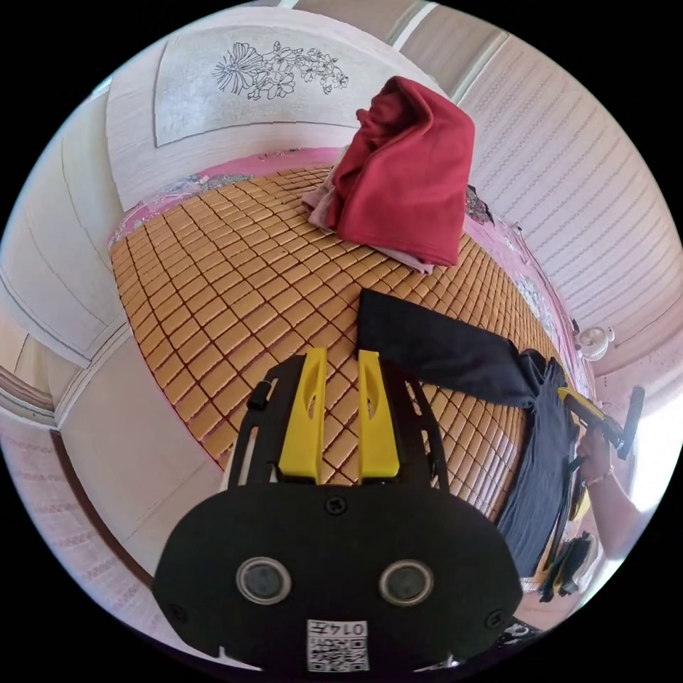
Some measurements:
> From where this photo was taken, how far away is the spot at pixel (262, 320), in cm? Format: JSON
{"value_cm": 22.8}
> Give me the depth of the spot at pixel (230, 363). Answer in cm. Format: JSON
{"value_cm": 20.1}
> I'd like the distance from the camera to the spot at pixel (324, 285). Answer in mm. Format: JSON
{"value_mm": 276}
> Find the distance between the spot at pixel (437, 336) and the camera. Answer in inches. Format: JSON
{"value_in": 11.8}
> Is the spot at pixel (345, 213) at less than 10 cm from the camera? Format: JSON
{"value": false}
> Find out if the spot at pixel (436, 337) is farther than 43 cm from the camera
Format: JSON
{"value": false}
